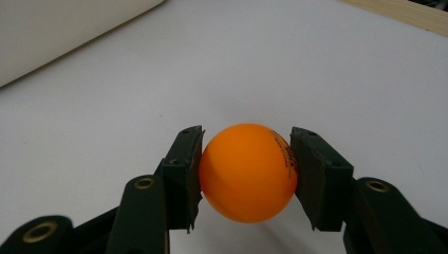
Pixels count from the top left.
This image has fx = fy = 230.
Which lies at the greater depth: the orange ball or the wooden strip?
wooden strip
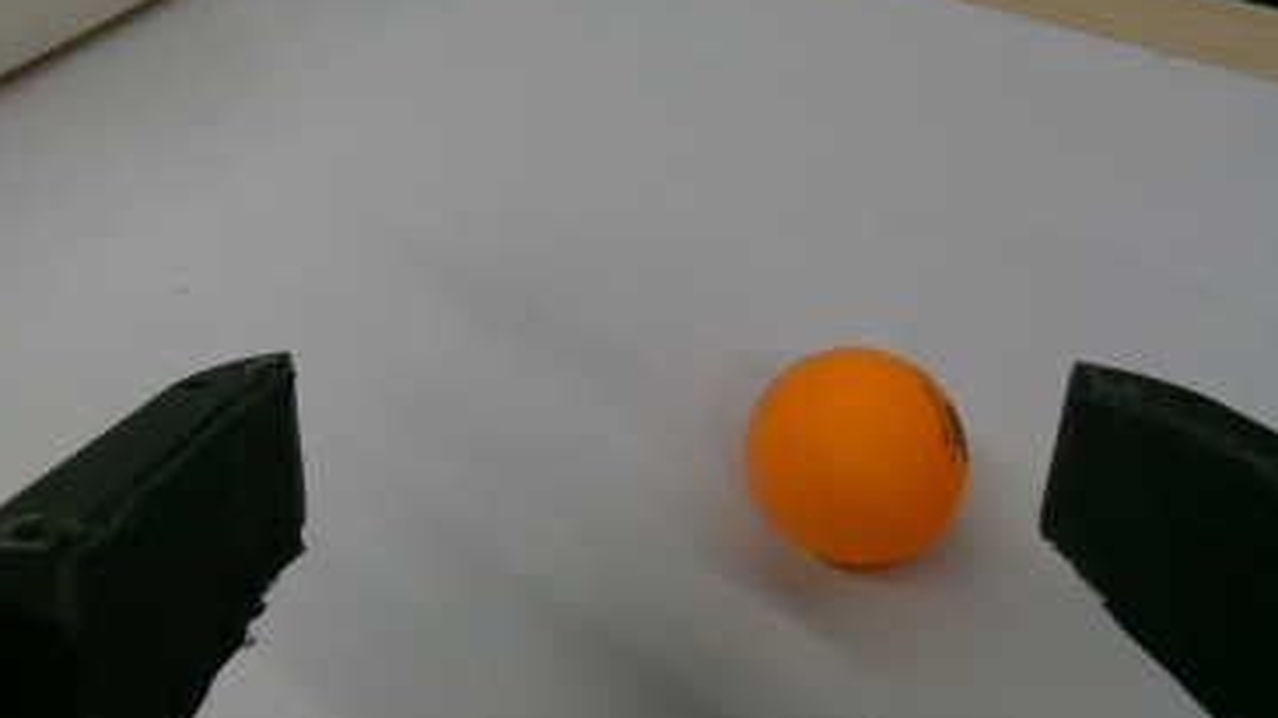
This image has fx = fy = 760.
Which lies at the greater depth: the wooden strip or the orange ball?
wooden strip
